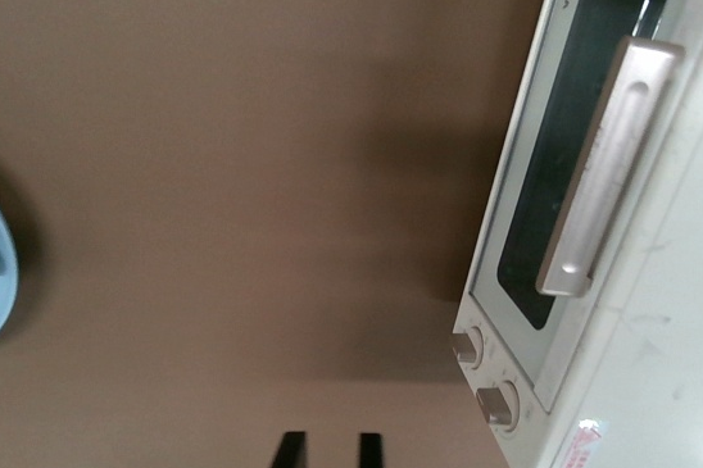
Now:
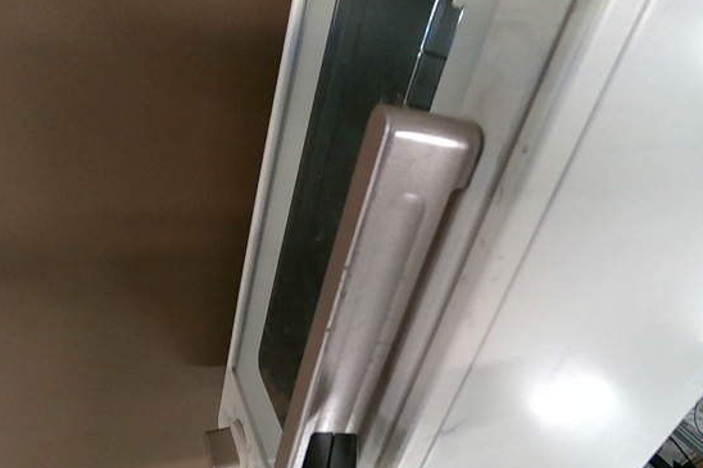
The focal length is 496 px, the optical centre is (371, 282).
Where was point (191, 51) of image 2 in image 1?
[466, 62]
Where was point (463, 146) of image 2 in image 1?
[672, 57]
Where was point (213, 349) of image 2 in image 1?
[450, 285]
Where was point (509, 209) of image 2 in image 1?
[702, 83]
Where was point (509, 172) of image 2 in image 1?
[702, 62]
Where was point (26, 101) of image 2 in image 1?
[371, 97]
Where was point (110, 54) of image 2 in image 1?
[420, 66]
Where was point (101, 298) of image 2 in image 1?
[386, 233]
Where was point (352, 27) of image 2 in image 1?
[587, 24]
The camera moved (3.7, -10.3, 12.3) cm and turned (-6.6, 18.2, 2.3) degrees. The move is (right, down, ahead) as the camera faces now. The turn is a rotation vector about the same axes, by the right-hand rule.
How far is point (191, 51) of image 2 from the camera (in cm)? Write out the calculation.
Same point in image 1: (466, 62)
Lens distortion: small
With the camera's turn undone = (466, 62) rotated by (6.6, -18.2, -2.3) degrees = (297, -9)
Disparity in x = 297 − 191 = 106 px
Pixels from centre = 297 − 371 = -74 px
Depth = (focal length × move right − pixels from centre × move ahead) / disparity = (496 × 3.7 − (-74) × 12.3) / 106 = (1835.2 − (-910.2)) / 106 = 2745.4 / 106 = 25.9 cm
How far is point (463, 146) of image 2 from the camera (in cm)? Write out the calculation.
Same point in image 1: (672, 57)
Lens distortion: small
With the camera's turn undone = (672, 57) rotated by (6.6, -18.2, -2.3) degrees = (487, 9)
Disparity in y = 9 − 146 = -137 px
Pixels from centre = 9 − 282 = -273 px
Depth = (focal length × move down − pixels from centre × move ahead) / disparity = (496 × (-10.3) − (-273) × 12.3) / (-137) = (-5108.8 − (-3357.9)) / (-137) = -1750.9 / (-137) = 12.8 cm
